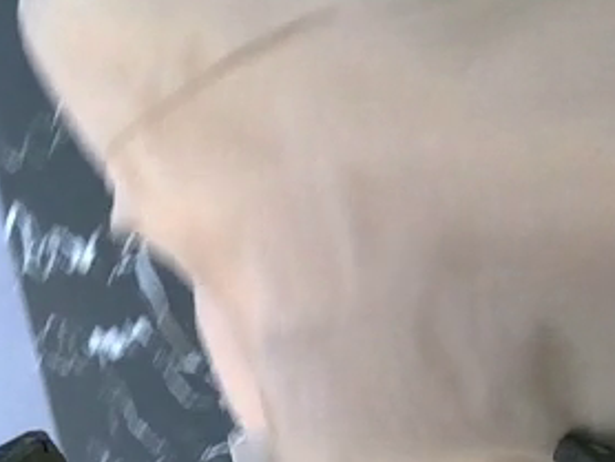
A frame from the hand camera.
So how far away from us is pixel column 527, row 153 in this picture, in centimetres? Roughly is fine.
Approximately 13 cm.
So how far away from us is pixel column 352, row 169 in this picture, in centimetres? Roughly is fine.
Approximately 16 cm.
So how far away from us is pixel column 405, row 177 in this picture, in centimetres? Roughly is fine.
Approximately 15 cm.
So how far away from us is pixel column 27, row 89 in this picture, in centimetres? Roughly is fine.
Approximately 32 cm.
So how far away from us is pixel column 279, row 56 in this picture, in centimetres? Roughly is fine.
Approximately 17 cm.
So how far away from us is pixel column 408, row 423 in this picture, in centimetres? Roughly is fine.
Approximately 15 cm.
